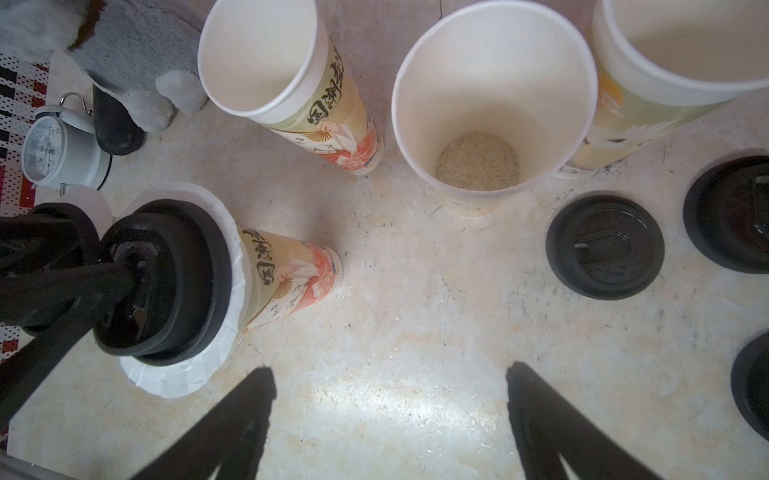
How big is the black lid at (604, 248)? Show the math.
Actual span ≈ 8.8 cm
Opposite edges: (604, 195), (604, 299)
Span in the image = 299 - 195 = 104 px
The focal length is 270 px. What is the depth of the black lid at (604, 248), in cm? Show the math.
Depth = focal length × actual span / span in the image = 270 × 8.8 / 104 = 22.8 cm
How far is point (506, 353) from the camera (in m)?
0.27
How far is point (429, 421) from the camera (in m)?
0.28
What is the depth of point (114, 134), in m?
0.41
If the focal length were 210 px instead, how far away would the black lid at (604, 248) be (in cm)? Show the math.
Depth = focal length × actual span / span in the image = 210 × 8.8 / 104 = 17.8 cm
